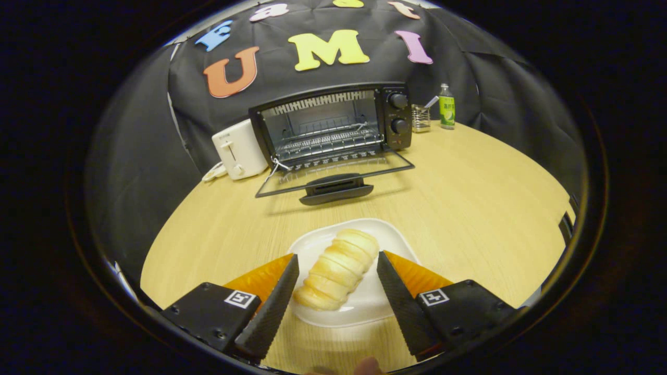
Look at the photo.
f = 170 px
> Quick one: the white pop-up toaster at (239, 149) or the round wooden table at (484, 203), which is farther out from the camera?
white pop-up toaster
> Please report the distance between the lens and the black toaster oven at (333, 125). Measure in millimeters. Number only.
490
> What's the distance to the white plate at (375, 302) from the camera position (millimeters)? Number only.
129
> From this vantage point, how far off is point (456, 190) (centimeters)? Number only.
22.7
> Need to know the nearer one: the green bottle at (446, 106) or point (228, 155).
point (228, 155)
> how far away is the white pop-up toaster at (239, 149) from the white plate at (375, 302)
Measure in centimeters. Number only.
42.4
